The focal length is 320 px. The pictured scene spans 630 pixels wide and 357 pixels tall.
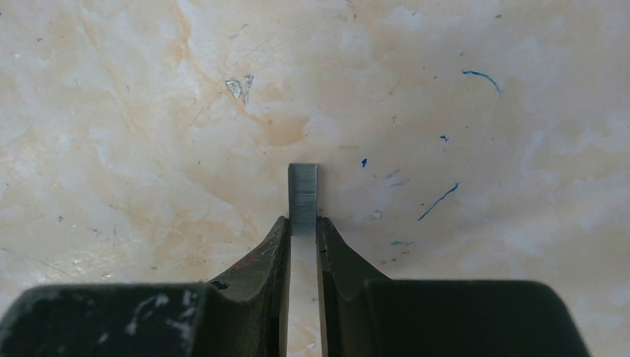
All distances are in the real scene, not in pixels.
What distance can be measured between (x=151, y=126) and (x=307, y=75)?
7.2 centimetres

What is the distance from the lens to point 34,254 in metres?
0.163

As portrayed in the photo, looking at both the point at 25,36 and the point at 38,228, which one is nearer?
the point at 25,36

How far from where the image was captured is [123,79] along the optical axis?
135mm

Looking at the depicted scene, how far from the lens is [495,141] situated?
0.137 meters

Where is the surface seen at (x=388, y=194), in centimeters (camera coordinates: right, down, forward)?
(3.3, 0.6, 14.6)

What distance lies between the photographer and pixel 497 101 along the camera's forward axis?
13.2 cm

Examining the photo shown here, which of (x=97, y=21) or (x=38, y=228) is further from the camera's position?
(x=38, y=228)

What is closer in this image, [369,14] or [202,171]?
[369,14]

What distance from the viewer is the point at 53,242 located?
0.161m

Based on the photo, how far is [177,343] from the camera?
0.030 m

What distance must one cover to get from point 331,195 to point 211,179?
0.056m

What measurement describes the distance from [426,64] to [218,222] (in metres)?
0.116

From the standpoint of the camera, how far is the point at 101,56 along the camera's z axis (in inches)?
5.19

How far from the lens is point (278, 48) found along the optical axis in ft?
0.422

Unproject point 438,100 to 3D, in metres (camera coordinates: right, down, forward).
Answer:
(0.051, -0.033, 0.132)

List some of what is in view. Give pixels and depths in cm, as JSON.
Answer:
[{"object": "staples", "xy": [302, 195], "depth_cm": 14.7}, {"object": "bench", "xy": [483, 111], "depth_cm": 13.3}]

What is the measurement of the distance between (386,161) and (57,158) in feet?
0.494
